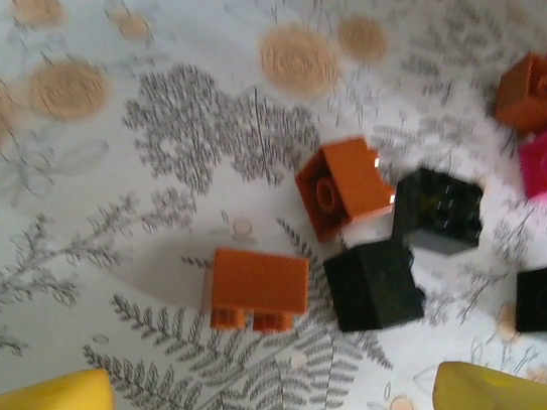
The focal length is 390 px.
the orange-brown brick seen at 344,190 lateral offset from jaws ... 26 millimeters right.
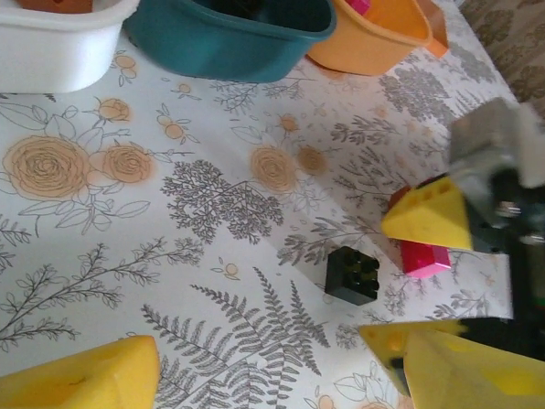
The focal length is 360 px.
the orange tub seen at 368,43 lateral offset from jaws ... 85 millimeters right.
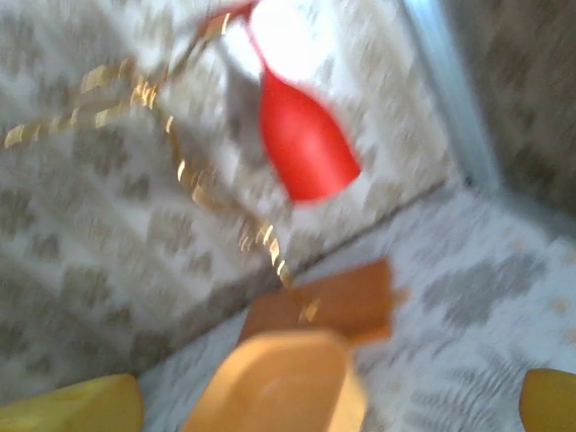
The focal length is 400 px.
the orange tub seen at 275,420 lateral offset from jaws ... 51 millimeters left.
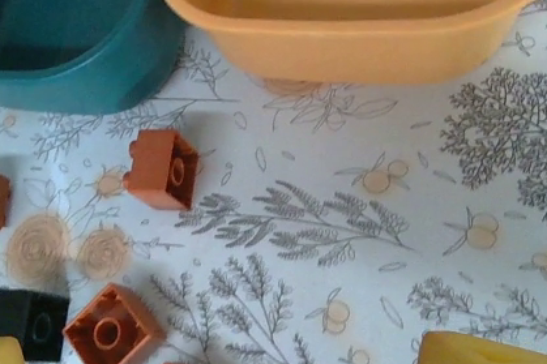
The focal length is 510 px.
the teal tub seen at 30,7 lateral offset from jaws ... 123 millimeters left.
